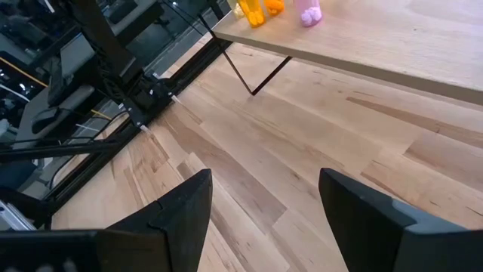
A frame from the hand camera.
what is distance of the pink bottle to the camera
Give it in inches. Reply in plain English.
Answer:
Its depth is about 9.9 in.
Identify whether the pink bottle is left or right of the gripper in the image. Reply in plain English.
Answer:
Right, judging by the image.
